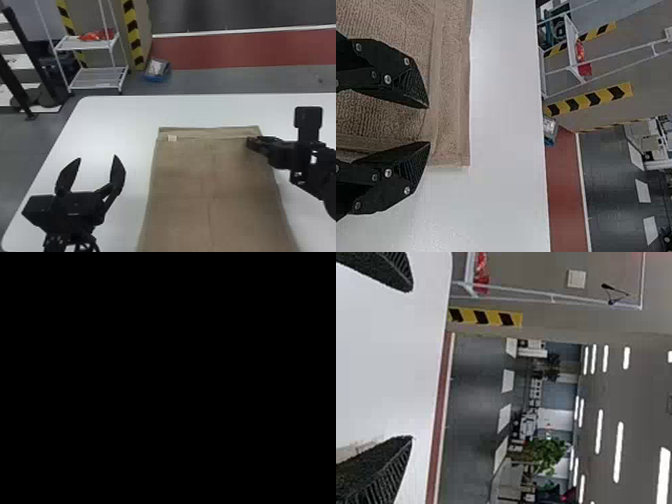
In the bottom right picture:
distance camera the spot at (343,300)
Don't use digits.
thirty-three centimetres
Does the spot at (423,342) appear deeper in the image than the plant near (546,455)? Answer yes or no.
no
Work out how far the spot at (388,419) is from the camera's viewpoint. Don't use digits.
forty-five centimetres
Depth estimate for the spot at (421,279), please. Don't use digits.
fifty centimetres
For this photo, is the spot at (630,445) or the spot at (521,413) closer to the camera?
the spot at (630,445)
